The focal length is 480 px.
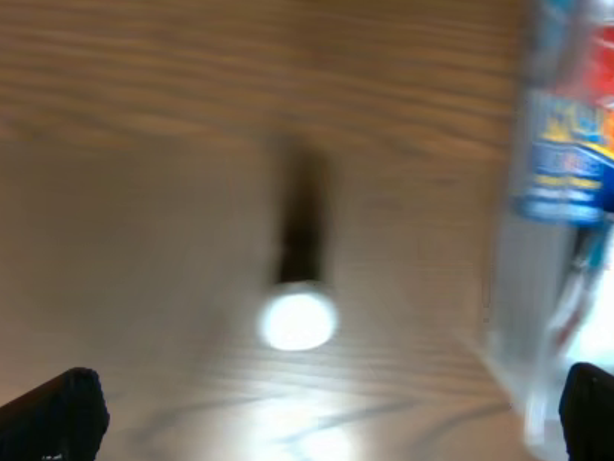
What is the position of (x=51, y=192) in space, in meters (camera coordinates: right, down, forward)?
(-0.177, -0.027, 0.340)

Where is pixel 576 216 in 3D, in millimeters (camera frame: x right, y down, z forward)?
(179, -9, 312)

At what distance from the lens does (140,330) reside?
35.5 centimetres

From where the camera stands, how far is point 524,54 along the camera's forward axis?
32.9 cm

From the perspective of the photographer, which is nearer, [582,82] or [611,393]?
[611,393]

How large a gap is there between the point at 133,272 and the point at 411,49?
25.0 cm

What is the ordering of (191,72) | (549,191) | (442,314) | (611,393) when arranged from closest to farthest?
1. (611,393)
2. (549,191)
3. (191,72)
4. (442,314)

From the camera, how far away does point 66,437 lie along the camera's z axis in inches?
3.34

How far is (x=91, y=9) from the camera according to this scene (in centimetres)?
32.2

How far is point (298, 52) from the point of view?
12.88 inches

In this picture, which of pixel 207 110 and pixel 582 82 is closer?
pixel 582 82

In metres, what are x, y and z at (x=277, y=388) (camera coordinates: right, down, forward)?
(-0.022, 0.117, 0.362)

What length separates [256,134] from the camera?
0.335m

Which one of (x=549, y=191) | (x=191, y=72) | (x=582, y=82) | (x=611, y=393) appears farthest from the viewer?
(x=191, y=72)

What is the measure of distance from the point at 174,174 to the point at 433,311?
8.29 inches

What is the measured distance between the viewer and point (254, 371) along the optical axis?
1.181 ft

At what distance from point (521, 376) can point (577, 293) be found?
8.1 centimetres

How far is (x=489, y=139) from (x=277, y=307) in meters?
0.201

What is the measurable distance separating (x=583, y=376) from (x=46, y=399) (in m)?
0.093

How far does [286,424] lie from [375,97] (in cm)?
24.9

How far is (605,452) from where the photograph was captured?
8.1 cm

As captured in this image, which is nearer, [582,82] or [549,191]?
[582,82]

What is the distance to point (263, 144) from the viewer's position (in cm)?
33.6
